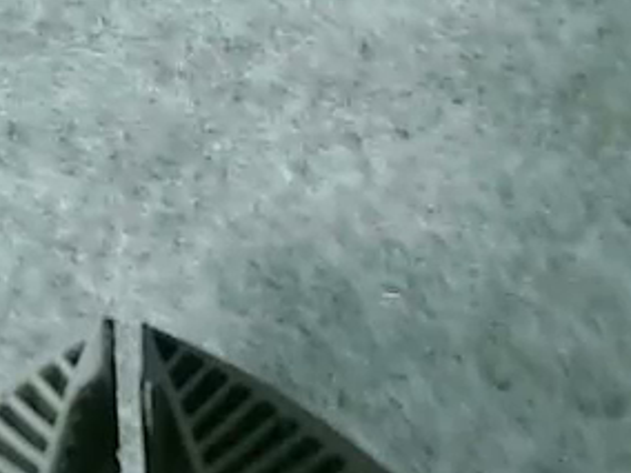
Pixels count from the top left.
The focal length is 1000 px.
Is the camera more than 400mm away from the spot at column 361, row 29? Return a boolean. False
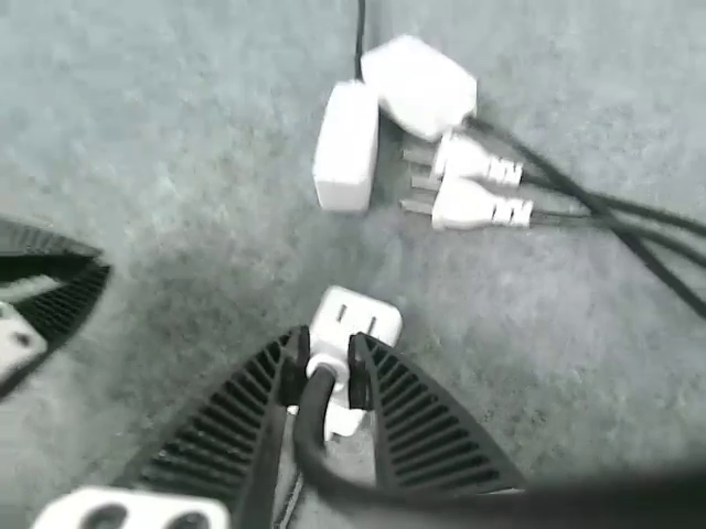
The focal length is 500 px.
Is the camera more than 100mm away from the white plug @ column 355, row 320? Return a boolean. True
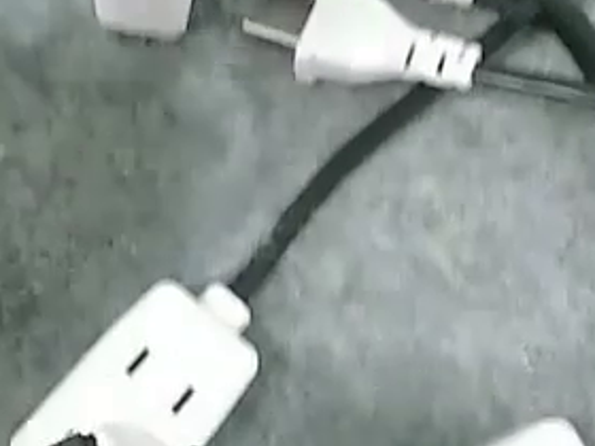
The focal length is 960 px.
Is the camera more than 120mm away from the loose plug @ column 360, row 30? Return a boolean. True
